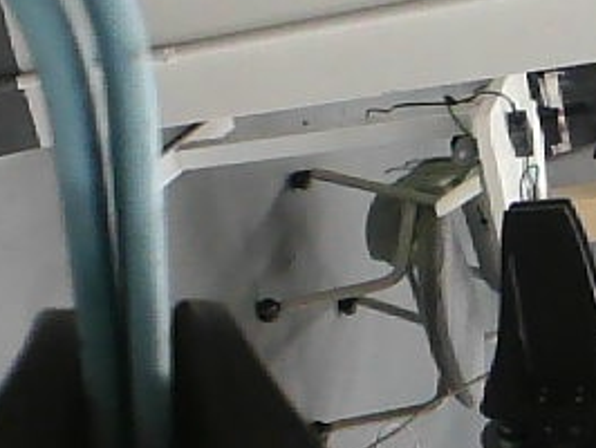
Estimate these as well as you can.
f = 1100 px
Nearer to camera: the spot at pixel (x=343, y=28), or the spot at pixel (x=243, y=402)? Tell me briefly.
I'd say the spot at pixel (x=243, y=402).

Check whether the spot at pixel (x=225, y=422) lies at a greater depth than the spot at pixel (x=525, y=25).
No.

Say whether the spot at pixel (x=527, y=151) is located less than 300 centimeters from the camera that shot this.
Yes.

Could you figure out which of the spot at pixel (x=227, y=61) and the spot at pixel (x=131, y=41) is farther away? Tell me briefly.
Looks like the spot at pixel (x=227, y=61).

Can you estimate how far the spot at pixel (x=131, y=41) is from the spot at pixel (x=343, y=28)? Tell me briefly.
133 centimeters or so.

